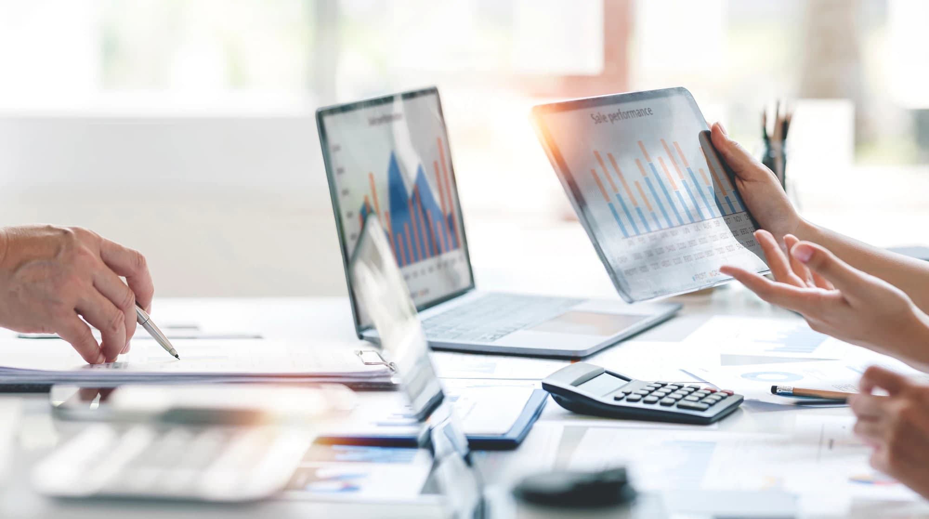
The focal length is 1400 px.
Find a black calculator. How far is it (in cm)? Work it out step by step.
Pixel: (636, 395)
Edge pixels: (541, 384), (735, 408)
Apparent size = √((735 − 541)² + (408 − 384)²) = 195 px
Real size ≈ 13.7 cm
Distance from the camera = focal length × real size ÷ apparent size = 1400 × 13.7 ÷ 195 = 98.4 cm
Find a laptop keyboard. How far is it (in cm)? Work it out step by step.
Pixel: (495, 316)
Edge pixels: (424, 329), (582, 299)
Apparent size = √((582 − 424)² + (329 − 299)²) = 161 px
Real size ≈ 14.6 cm
Distance from the camera = focal length × real size ÷ apparent size = 1400 × 14.6 ÷ 161 = 127.0 cm
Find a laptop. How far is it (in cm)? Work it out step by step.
Pixel: (435, 241)
Edge pixels: (316, 113), (583, 355)
Apparent size = √((583 − 316)² + (355 − 113)²) = 360 px
Real size ≈ 33.0 cm
Distance from the camera = focal length × real size ÷ apparent size = 1400 × 33.0 ÷ 360 = 128.3 cm
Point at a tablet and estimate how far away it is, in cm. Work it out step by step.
Pixel: (649, 190)
Edge pixels: (573, 101), (723, 281)
Apparent size = √((723 − 573)² + (281 − 101)²) = 234 px
Real size ≈ 19.2 cm
Distance from the camera = focal length × real size ÷ apparent size = 1400 × 19.2 ÷ 234 = 114.9 cm
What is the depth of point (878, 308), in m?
0.942
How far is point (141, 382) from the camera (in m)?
1.007
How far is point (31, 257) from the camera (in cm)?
105.0
